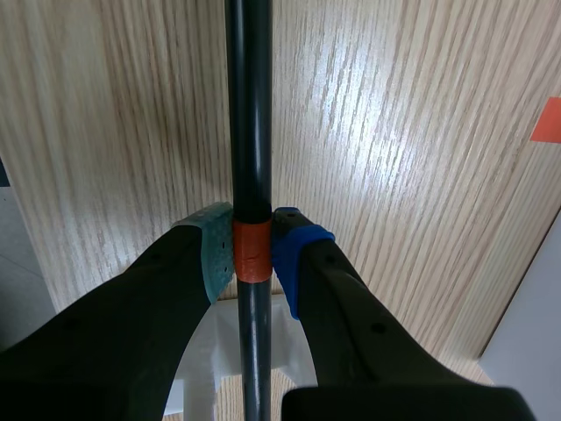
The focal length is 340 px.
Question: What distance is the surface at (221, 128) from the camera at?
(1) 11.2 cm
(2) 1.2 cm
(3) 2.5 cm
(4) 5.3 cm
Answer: (1) 11.2 cm

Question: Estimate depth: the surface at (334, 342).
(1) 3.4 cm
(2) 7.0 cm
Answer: (2) 7.0 cm

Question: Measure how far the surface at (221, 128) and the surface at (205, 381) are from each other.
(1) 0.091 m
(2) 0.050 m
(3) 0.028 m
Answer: (1) 0.091 m

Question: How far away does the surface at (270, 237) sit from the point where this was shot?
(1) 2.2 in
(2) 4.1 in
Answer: (2) 4.1 in

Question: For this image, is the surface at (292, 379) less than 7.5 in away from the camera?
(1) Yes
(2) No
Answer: (1) Yes

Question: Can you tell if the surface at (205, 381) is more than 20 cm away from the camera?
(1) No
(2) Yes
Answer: (1) No

